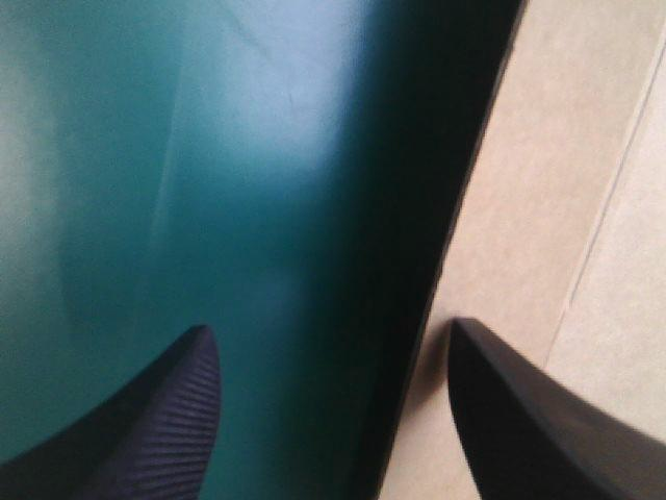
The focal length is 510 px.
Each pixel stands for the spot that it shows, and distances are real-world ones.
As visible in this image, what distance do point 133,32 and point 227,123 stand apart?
0.103ft

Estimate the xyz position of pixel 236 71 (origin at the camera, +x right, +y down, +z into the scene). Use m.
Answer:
(-0.025, -0.041, 0.139)

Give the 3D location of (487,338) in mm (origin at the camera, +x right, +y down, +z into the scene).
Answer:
(32, 23, 104)

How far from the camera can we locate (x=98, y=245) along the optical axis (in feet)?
0.465

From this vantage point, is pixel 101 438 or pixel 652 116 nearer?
pixel 101 438

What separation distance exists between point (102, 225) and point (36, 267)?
20 mm

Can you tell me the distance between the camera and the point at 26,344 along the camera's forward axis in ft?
0.468

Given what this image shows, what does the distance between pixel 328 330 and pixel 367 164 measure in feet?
0.186

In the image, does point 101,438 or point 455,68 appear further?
point 455,68

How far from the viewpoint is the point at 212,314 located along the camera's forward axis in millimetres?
157

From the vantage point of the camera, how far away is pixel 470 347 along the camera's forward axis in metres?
0.103

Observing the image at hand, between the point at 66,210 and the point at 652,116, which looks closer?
the point at 66,210

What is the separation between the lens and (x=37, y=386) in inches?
5.77

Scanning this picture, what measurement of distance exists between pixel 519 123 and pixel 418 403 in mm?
70

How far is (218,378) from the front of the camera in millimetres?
116

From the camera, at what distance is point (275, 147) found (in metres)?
0.148

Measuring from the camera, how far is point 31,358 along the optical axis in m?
0.144
